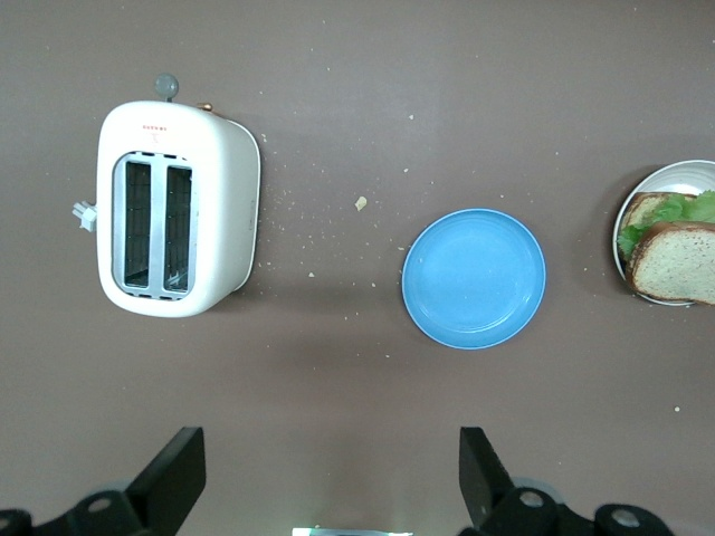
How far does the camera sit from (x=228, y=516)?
0.701m

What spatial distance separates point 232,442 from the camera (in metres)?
0.673

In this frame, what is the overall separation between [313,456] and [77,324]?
40.5cm

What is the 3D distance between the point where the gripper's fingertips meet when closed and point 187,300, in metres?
0.340

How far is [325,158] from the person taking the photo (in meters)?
0.586

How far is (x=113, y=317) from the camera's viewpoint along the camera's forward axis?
2.067 ft

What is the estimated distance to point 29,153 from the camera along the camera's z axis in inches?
22.95

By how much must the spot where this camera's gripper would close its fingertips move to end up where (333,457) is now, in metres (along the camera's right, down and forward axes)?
(-0.033, 0.228, 0.514)

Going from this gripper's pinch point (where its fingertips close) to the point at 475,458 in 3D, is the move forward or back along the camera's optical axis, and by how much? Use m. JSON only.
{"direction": "back", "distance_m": 0.038}

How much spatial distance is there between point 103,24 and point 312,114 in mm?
289

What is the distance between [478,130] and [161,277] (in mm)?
436

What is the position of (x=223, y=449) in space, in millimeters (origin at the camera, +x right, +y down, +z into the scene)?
(-215, 278, 676)

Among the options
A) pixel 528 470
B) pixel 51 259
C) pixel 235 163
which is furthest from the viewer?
pixel 528 470

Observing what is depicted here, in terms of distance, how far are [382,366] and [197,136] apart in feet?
1.321

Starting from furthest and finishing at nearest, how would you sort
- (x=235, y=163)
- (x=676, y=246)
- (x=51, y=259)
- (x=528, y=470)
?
(x=528, y=470)
(x=51, y=259)
(x=676, y=246)
(x=235, y=163)

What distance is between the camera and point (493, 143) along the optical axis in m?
0.583

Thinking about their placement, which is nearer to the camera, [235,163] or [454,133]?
[235,163]

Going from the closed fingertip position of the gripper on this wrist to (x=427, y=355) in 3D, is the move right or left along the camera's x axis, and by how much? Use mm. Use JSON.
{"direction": "right", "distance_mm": 108}

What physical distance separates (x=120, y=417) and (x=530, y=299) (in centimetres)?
64.1

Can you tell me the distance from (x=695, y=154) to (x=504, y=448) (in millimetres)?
503

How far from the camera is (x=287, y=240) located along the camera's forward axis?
60.8cm

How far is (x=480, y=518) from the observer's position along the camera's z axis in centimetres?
11.7

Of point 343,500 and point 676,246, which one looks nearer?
point 676,246

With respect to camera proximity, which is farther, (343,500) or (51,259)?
(343,500)

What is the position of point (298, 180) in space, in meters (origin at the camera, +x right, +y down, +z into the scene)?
(-0.085, -0.126, 0.591)

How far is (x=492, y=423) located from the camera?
666mm

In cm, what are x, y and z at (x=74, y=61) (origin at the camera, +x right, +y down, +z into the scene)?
(-37.5, -27.5, 56.0)
